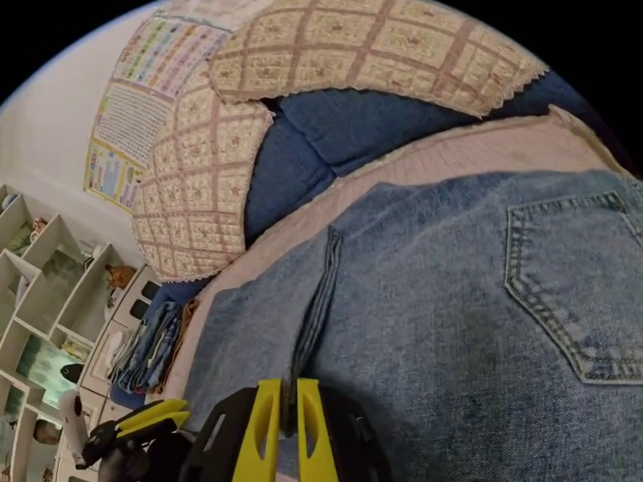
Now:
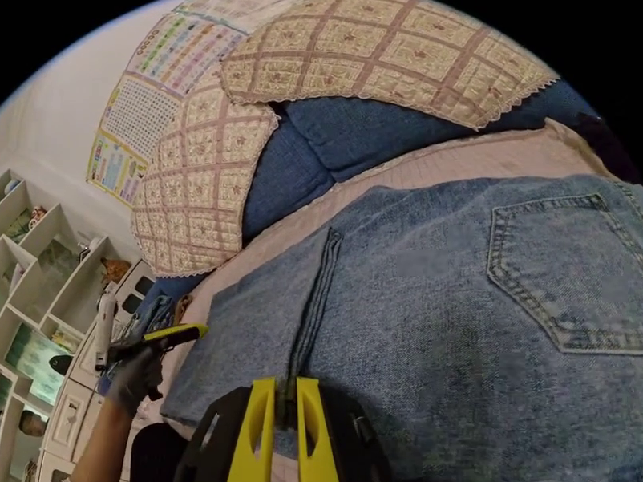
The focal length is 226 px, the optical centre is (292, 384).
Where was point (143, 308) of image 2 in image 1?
[150, 313]
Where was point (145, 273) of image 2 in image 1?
[150, 277]
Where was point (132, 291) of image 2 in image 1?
[139, 297]
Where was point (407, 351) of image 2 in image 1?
[419, 375]
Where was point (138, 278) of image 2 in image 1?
[144, 283]
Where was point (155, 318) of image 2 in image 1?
[162, 324]
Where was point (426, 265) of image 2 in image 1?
[438, 275]
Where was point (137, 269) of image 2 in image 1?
[142, 274]
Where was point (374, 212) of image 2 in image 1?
[379, 212]
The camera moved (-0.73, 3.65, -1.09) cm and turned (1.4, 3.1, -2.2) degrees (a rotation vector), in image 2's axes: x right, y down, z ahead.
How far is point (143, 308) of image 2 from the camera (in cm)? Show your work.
Match in image 1: (150, 313)
Lens distortion: too large to triangulate
Estimated depth ≈ 154.9 cm
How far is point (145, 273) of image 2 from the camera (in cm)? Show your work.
Match in image 1: (150, 277)
Lens distortion: too large to triangulate
Estimated depth ≈ 194.0 cm
